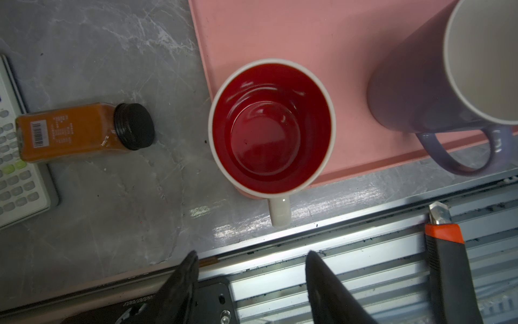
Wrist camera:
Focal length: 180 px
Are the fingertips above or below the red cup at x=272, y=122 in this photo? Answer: below
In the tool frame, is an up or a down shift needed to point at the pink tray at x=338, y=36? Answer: up
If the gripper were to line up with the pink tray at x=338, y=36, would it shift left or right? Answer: right
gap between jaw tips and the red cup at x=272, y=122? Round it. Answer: 0.13 meters
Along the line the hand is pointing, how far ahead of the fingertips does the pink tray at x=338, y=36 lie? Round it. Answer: 0.17 meters
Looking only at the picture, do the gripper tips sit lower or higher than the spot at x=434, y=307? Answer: higher
